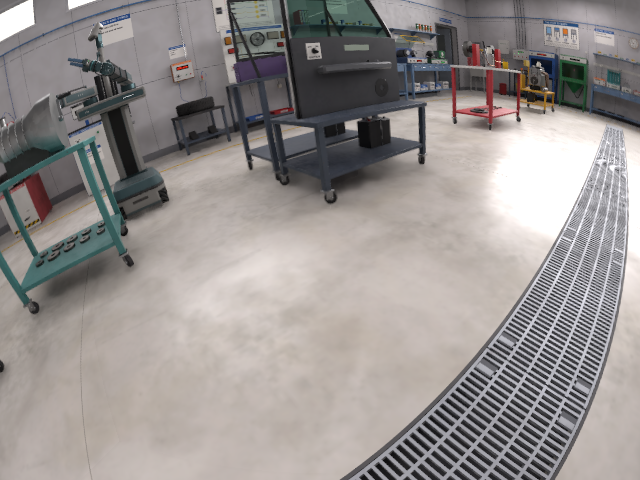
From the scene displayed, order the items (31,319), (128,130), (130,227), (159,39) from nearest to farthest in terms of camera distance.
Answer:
(31,319)
(130,227)
(128,130)
(159,39)

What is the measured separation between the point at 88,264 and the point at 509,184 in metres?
2.918

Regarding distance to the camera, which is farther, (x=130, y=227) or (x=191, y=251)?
(x=130, y=227)

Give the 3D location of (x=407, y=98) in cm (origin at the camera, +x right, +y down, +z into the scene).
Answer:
(193.6, -313.1, 586.8)

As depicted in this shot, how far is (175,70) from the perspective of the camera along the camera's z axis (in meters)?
3.638

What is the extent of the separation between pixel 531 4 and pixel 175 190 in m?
10.192

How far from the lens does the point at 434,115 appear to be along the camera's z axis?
4.078 meters

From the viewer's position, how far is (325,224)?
1.572 meters

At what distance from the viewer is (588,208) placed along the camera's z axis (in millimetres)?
1360

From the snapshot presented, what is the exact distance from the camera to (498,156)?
7.394 ft

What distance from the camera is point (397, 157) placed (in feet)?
7.898

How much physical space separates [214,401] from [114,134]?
2371mm

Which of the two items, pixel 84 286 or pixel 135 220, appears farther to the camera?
pixel 135 220

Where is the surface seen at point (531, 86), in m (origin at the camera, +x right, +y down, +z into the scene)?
(4.362, -3.166, 4.453)

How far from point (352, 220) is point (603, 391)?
137.9cm

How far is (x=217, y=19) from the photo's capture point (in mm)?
3703

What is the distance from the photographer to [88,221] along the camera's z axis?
7.444 ft

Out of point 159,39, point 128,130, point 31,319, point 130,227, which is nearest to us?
point 31,319

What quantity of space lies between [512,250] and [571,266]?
12.20 inches

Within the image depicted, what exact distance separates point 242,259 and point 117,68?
1490 millimetres

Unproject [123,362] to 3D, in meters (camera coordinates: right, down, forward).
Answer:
(-0.746, 0.465, 0.889)

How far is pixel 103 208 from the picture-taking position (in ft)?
4.155

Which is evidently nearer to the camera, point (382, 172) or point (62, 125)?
point (62, 125)
